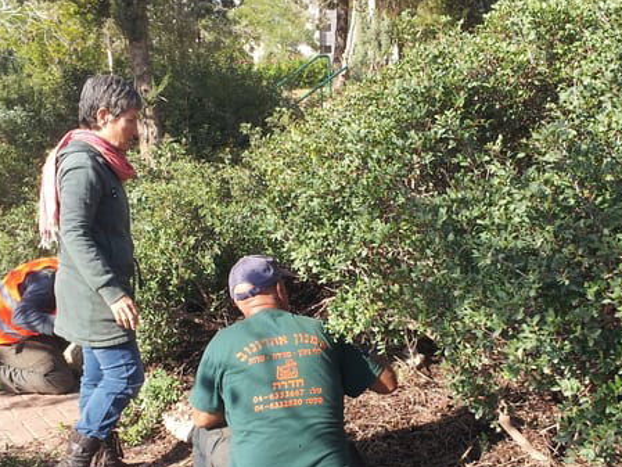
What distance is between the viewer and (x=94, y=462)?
167 inches

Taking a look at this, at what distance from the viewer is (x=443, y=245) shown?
3343mm

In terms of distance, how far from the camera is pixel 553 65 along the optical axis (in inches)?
185

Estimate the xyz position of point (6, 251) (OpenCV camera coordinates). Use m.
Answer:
(-2.90, 0.17, 8.05)

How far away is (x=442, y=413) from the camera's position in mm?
4258

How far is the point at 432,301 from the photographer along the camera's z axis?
3.38 metres

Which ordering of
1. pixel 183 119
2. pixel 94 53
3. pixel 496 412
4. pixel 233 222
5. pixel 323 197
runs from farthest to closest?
pixel 94 53, pixel 183 119, pixel 233 222, pixel 323 197, pixel 496 412

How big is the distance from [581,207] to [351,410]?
2.02 m

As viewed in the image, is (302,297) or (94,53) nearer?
(302,297)

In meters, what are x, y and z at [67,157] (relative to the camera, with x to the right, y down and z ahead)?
(-1.14, -0.35, 3.98)

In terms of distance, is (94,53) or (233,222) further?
(94,53)

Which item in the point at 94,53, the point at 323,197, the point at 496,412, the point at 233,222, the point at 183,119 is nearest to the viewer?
the point at 496,412

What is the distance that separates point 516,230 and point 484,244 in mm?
129

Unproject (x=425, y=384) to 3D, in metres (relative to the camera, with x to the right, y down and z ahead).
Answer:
(0.63, 0.83, 4.62)

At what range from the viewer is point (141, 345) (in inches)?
211

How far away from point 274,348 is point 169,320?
2.15 metres

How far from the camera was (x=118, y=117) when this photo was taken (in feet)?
13.3

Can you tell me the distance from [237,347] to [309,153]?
6.02 ft

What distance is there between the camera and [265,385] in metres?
3.32

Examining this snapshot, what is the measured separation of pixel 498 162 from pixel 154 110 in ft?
24.7

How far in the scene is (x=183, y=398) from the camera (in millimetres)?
5058

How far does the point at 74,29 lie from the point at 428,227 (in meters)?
20.4

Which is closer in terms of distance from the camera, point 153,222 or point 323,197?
point 323,197
